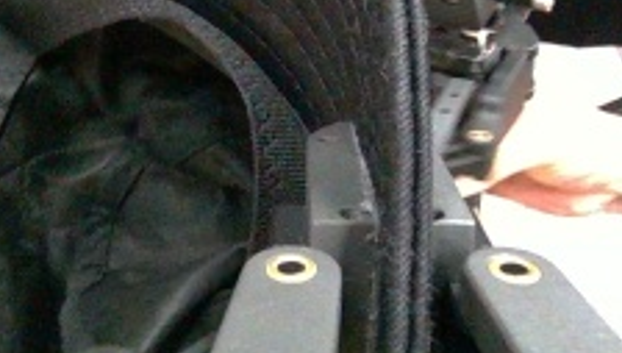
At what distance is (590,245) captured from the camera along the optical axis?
3.965 feet

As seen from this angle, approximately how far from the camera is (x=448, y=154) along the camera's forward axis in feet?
0.726

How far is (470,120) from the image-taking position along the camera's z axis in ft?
0.754

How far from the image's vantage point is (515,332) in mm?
61

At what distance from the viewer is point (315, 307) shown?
64 mm

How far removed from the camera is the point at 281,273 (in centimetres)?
7.0

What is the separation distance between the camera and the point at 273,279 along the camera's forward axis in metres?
0.069

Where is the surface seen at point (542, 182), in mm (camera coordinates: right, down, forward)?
(109, 2, 284)

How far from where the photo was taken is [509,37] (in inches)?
9.75

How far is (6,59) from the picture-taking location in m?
0.230
